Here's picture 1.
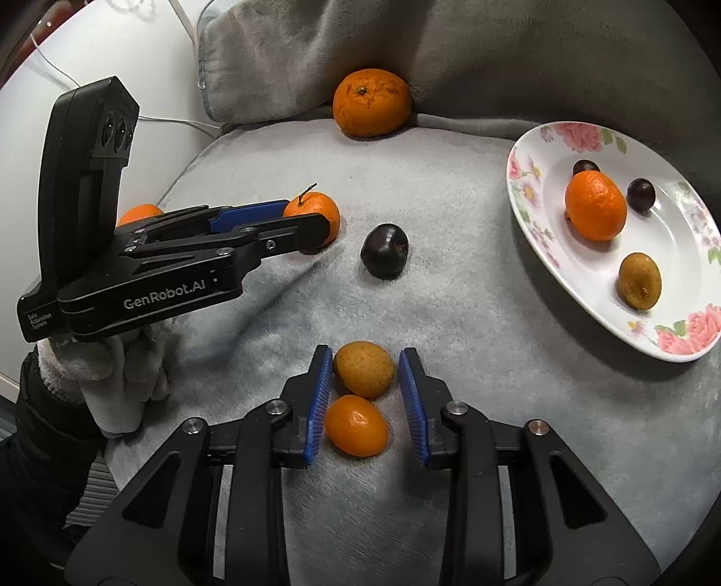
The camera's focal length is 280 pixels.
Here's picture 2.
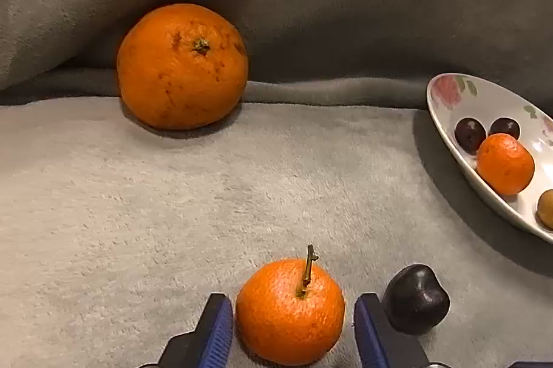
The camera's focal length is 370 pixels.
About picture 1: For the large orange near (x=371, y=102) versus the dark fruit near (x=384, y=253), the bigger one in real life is the large orange.
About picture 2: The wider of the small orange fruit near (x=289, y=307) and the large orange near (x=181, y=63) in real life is the large orange.
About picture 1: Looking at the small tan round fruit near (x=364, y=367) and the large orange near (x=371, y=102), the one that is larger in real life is the large orange.
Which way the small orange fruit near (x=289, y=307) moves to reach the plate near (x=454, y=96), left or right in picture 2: right.
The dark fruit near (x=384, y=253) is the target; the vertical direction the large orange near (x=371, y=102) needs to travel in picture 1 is down.
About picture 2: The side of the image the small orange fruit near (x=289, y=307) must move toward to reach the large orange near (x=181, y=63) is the left.
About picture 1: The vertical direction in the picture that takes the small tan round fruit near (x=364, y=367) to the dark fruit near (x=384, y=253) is up.
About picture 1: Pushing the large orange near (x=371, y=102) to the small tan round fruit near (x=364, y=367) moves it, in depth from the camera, closer
